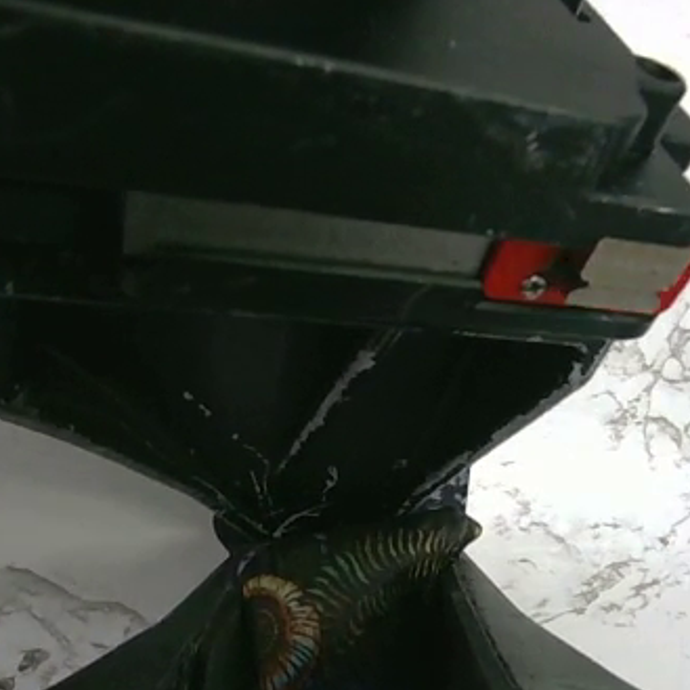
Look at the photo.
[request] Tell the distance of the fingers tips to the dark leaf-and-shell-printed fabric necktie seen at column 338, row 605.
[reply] 2.5 cm
